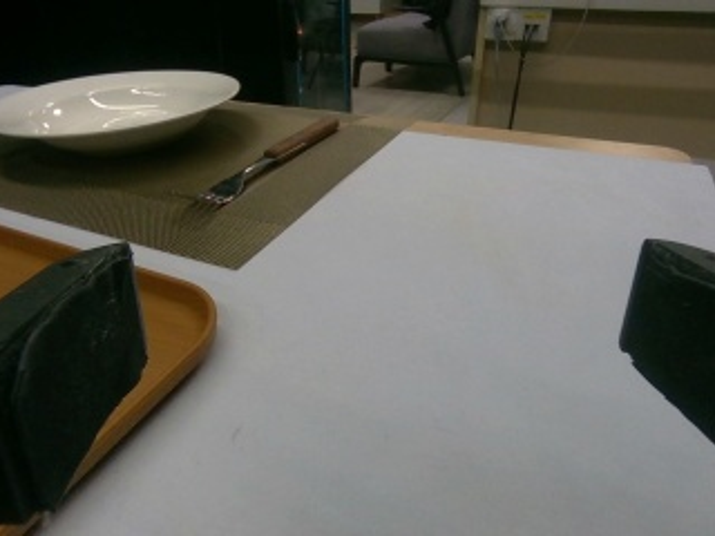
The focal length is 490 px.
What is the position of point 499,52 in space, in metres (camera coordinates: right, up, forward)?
(0.409, 0.622, 1.404)

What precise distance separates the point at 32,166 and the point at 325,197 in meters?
0.252

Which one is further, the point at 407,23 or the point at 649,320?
the point at 407,23

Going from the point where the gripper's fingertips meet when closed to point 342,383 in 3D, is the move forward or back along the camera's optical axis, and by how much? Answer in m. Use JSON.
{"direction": "forward", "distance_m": 0.072}

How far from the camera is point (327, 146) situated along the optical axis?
1.351ft

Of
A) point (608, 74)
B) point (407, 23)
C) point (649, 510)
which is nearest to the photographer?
point (649, 510)

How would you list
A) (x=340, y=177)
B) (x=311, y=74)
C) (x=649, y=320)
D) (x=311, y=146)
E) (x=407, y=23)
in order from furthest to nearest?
(x=407, y=23), (x=311, y=74), (x=311, y=146), (x=340, y=177), (x=649, y=320)

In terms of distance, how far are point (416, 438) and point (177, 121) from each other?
0.307 m

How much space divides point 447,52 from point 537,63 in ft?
6.125

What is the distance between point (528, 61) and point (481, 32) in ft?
0.522

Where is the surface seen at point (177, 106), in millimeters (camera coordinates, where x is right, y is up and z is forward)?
(-177, 159, 473)

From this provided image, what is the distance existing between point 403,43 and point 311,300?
3.252 m

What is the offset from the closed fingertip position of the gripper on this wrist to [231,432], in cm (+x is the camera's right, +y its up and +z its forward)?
(-5.0, -5.0, 5.4)

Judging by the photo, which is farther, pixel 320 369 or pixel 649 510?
pixel 320 369

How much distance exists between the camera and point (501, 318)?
215 millimetres

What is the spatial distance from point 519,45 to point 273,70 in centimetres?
74.7

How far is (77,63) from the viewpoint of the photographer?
3.871 ft

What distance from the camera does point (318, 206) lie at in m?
0.314

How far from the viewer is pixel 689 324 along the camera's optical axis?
2.96 inches

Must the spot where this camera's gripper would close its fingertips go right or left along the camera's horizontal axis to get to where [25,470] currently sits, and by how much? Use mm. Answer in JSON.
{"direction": "left", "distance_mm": 47}

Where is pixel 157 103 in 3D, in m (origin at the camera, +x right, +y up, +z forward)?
(-0.201, 0.165, 0.482)

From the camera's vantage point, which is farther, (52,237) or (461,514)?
(52,237)

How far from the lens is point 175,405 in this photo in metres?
0.177

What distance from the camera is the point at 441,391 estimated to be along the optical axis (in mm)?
179

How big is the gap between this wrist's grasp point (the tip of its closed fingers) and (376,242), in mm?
163

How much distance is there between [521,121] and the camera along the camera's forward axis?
1.466 metres

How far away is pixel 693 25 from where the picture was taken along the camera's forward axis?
1213 millimetres
